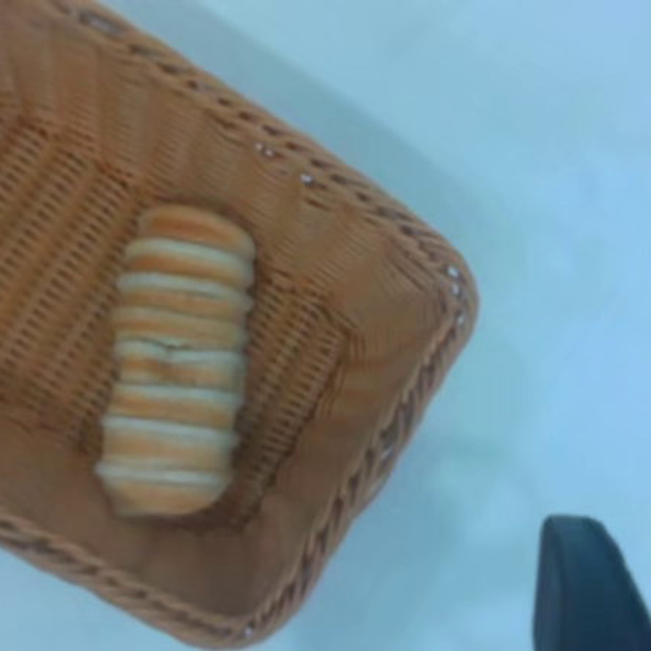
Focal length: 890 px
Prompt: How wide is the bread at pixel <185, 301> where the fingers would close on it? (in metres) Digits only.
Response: 0.058

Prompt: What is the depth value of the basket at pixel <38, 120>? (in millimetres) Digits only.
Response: 443

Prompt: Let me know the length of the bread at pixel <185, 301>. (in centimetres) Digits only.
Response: 14.0

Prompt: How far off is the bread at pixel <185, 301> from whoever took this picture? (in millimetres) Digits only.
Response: 400

